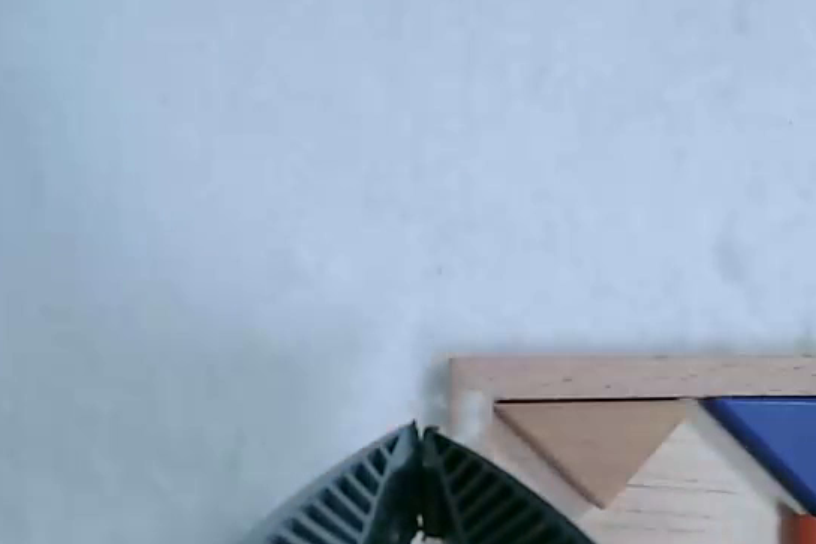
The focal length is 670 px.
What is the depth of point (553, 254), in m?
0.171
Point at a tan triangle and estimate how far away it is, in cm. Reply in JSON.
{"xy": [593, 441], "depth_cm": 16.2}
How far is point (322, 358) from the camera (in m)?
0.162
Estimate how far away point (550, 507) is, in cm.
10.3
